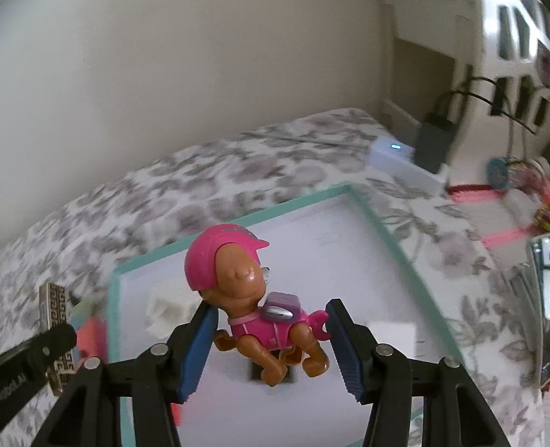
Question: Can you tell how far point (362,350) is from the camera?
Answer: about 2.8 inches

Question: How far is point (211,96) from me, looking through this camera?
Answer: about 15.7 inches

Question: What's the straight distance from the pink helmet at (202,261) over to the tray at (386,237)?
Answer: about 7.2 inches

